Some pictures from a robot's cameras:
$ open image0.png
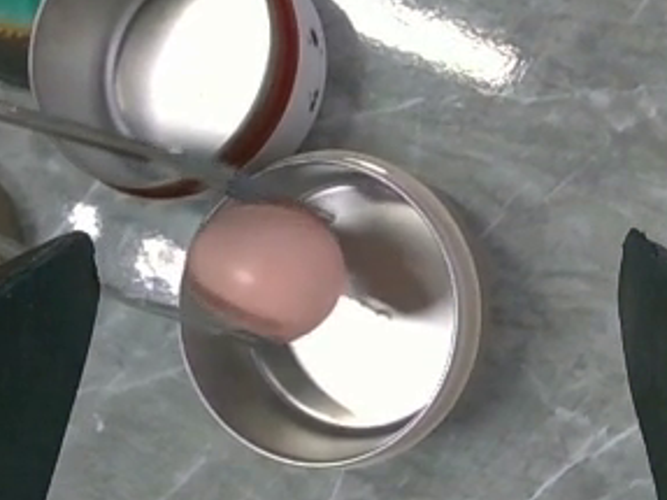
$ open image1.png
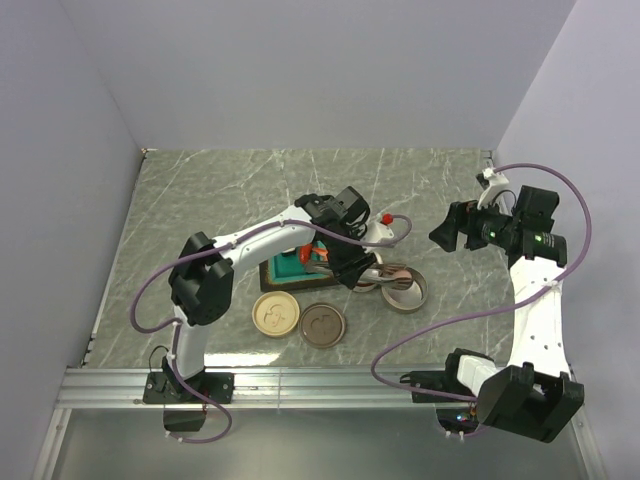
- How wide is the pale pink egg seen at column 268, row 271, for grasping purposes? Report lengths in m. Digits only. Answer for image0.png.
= 0.051
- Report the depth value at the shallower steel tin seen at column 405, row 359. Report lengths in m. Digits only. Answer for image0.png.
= 0.363
